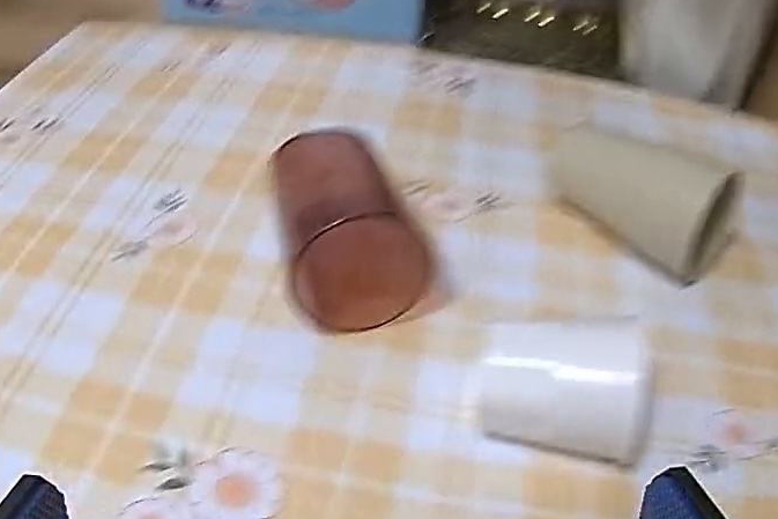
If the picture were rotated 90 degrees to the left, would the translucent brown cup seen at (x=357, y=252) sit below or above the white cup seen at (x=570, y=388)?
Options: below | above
below
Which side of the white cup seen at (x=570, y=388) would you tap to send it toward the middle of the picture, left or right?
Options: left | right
right
